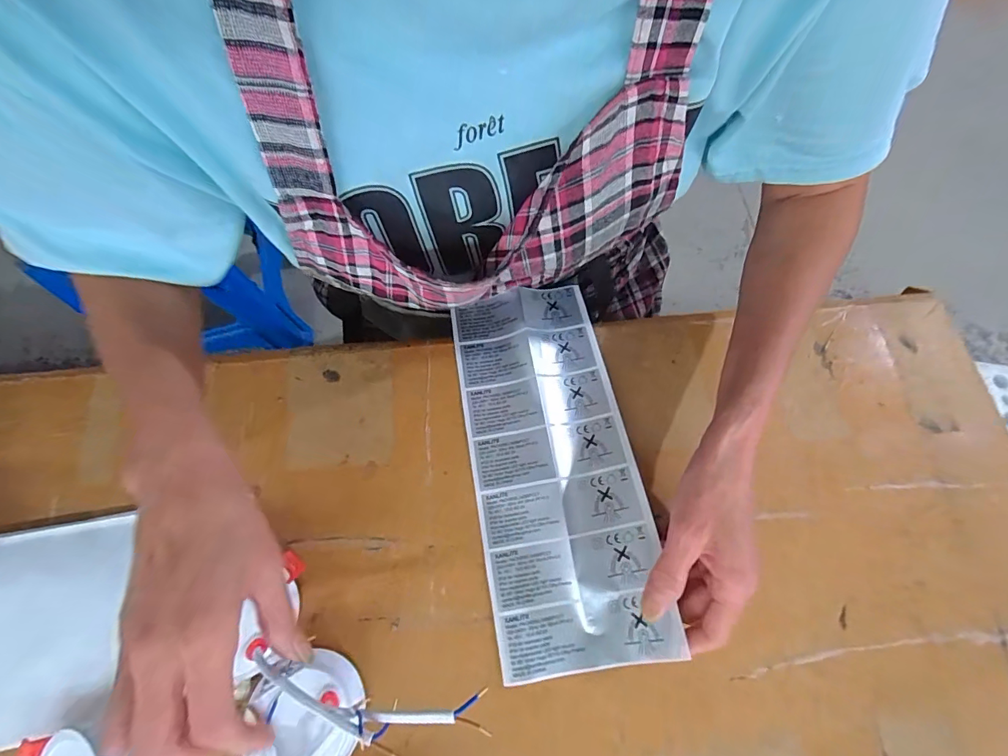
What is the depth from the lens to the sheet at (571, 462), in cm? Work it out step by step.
Edge pixels: (538, 289), (596, 670)
Real size across the view: about 30.2 cm
Apparent size = sqrt((596 - 538)^2 + (670 - 289)^2) = 385 px
Focal length: about 430 px
Distance from the camera = focal length * real size / apparent size = 430 * 30.2 / 385 = 33.7 cm
